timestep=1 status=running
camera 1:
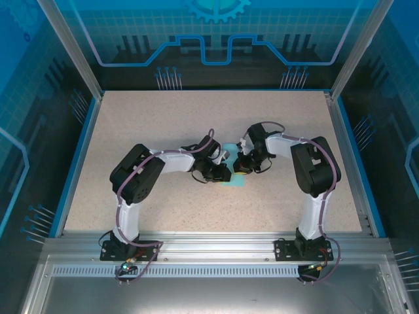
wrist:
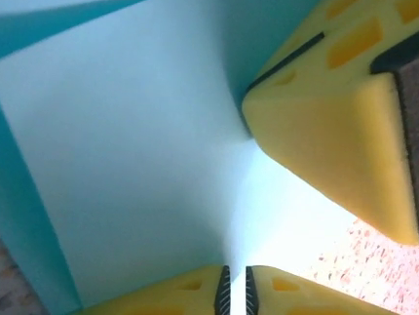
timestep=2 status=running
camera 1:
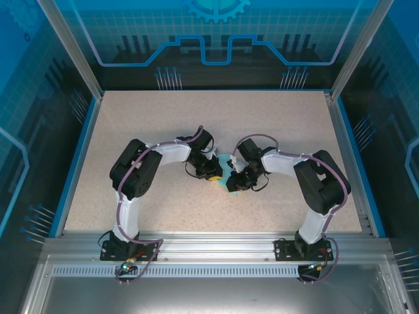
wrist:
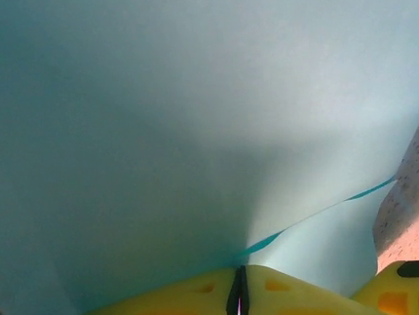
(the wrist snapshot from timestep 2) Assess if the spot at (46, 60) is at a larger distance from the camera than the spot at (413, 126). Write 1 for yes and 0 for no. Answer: 0
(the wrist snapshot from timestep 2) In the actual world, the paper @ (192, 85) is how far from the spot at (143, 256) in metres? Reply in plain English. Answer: About 0.033 m.
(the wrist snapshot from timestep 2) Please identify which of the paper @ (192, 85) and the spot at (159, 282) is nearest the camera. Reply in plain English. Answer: Pretty sure it's the paper @ (192, 85).
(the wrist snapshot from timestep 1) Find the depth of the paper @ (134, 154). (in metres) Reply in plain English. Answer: Roughly 0.072 m.
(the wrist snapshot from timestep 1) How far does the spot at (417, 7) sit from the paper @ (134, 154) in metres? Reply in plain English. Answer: That's roughly 0.054 m.
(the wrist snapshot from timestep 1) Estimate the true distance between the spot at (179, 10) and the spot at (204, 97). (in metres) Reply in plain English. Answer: About 0.018 m, straight-line.
